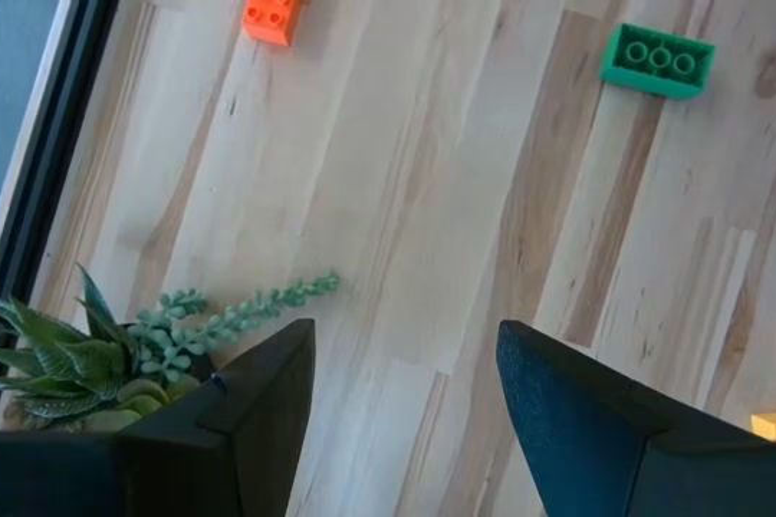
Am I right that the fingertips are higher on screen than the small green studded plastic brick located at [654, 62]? no
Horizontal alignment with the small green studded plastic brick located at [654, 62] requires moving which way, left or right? right
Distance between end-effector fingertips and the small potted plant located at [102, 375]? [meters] 0.212
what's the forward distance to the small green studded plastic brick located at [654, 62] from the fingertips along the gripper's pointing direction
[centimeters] 25.3
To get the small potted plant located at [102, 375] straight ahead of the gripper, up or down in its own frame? down
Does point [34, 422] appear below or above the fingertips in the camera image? below
